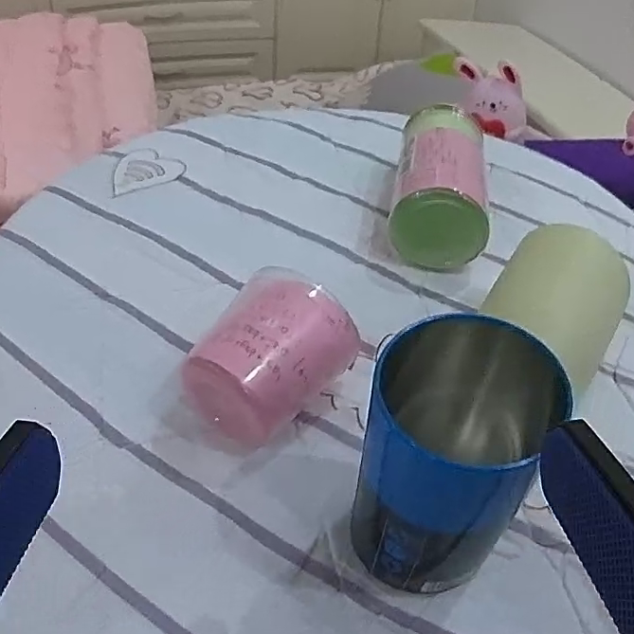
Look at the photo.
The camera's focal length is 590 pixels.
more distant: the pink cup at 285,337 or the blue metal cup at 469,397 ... pink cup
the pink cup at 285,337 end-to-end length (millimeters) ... 82
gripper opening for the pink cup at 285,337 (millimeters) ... 56
